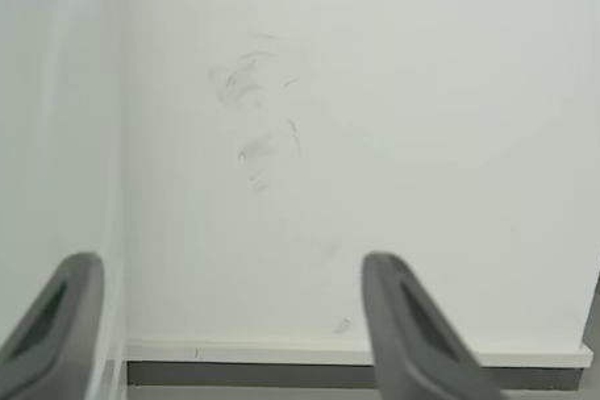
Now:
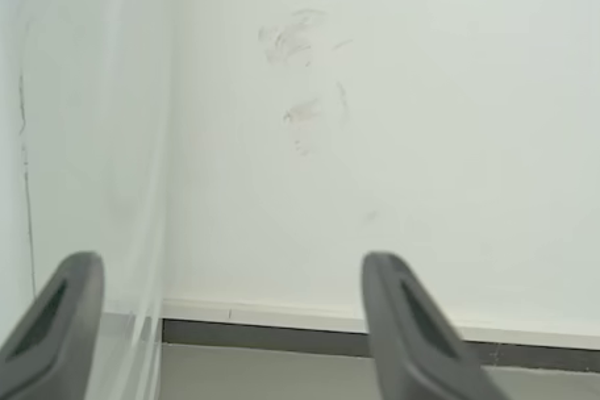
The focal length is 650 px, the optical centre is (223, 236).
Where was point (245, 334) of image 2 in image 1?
[212, 372]
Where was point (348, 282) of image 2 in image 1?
[311, 314]
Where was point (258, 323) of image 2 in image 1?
[225, 359]
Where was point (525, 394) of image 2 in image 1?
out of view
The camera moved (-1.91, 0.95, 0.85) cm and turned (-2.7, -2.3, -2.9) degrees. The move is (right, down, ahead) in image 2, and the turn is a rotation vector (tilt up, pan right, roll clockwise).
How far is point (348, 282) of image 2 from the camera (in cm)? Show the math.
Same point in image 1: (311, 314)
Lens distortion: small
With the camera's turn undone = (311, 314) rotated by (2.7, 2.3, 2.9) degrees = (334, 288)
Disparity in x = 334 - 348 = -14 px
Pixels from centre = 334 - 223 = 111 px
Depth = (focal length * move right - pixels from centre * move ahead) / disparity = (650 * (-1.91) - 111 * 0.85) / (-14) = (-1241.5 - 94.35) / (-14) = -1335.85 / (-14) = 95.4 cm
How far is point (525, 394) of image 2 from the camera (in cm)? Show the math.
Same point in image 1: out of view, so can't triangulate
Depth by eye: about 93.4 cm
